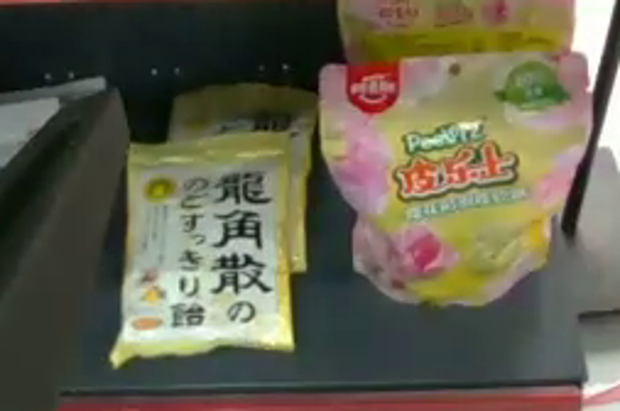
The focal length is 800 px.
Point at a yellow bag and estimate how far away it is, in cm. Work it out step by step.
Position in the image: (207, 270)
Endpoints: (197, 141), (202, 352)
Apparent span = √((202 - 197)² + (352 - 141)²) = 211 px
Physical span ≈ 17.1 cm
Distance = focal length · physical span / apparent span = 800 · 17.1 / 211 = 64.8 cm
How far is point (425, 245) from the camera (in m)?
0.569
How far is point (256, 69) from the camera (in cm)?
72.2
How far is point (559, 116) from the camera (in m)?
0.516
